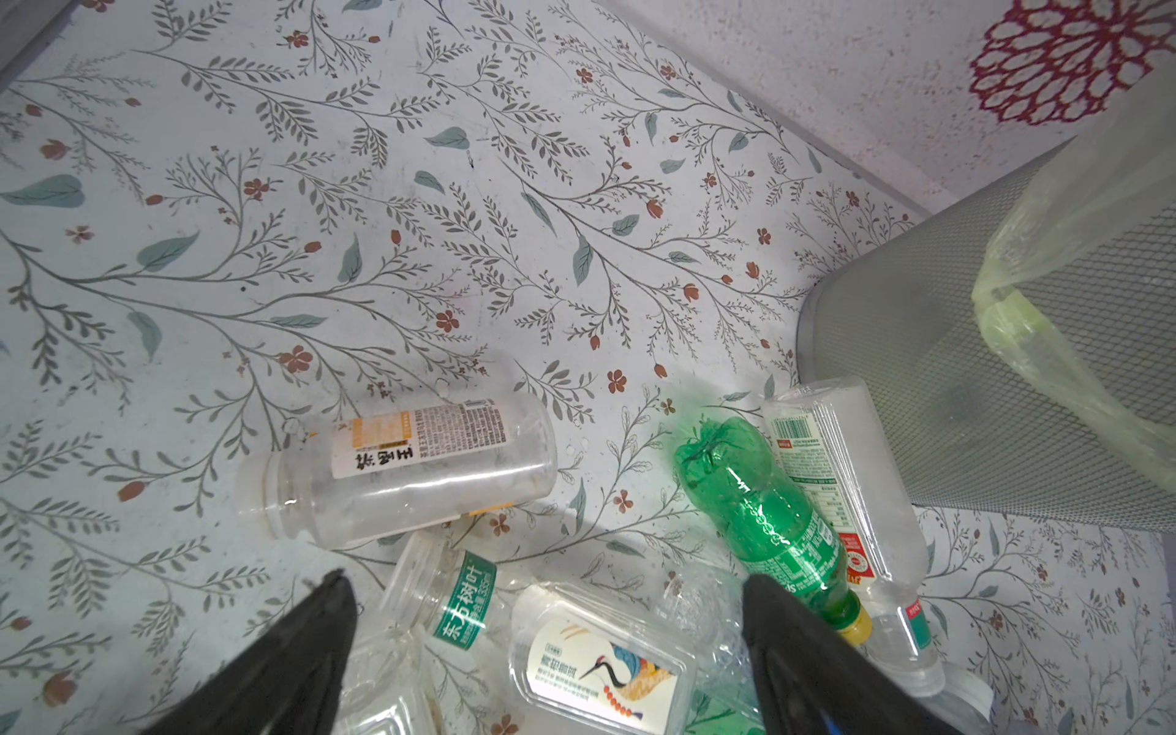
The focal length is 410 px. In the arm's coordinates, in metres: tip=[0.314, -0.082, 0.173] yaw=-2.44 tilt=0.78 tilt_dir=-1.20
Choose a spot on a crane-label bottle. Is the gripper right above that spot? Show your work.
Crane-label bottle: at (605, 668)
Spot straight below the gripper: (465, 529)
Offset right in the picture: about 0.061 m
Offset up in the picture: about -0.056 m
Picture right, in the arm's axes = (cos(yaw), sin(yaw)) = (cos(-2.44), sin(-2.44)) = (-0.764, -0.645)
Picture up, in the arm's axes = (-sin(yaw), cos(yaw)) = (0.645, -0.764)
Move = offset right * picture right + offset up * picture up = 0.061 * (-0.764, -0.645) + (-0.056) * (0.645, -0.764) = (-0.083, 0.003) m
Goal = tip + move = (0.314, -0.082) + (-0.083, 0.003) = (0.231, -0.079) m
Length of the move = sqrt((-0.083)^2 + 0.003^2) = 0.083 m
Lined up (within 0.02 m)? 0.083 >= 0.02, so no
